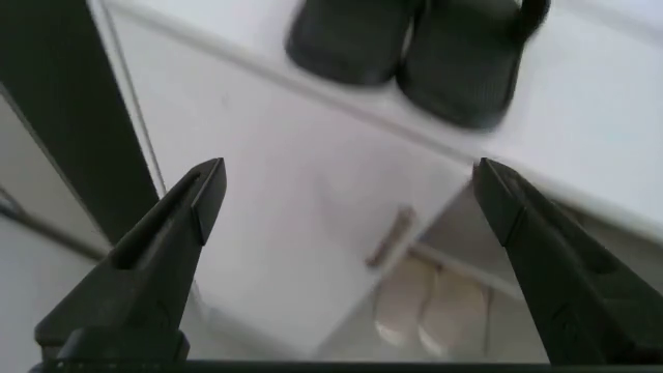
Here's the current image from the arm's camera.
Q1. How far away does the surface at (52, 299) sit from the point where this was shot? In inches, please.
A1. Roughly 31.7 in

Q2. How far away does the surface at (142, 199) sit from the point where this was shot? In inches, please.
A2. Roughly 30.0 in

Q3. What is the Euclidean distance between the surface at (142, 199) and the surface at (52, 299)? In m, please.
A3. Roughly 0.346 m

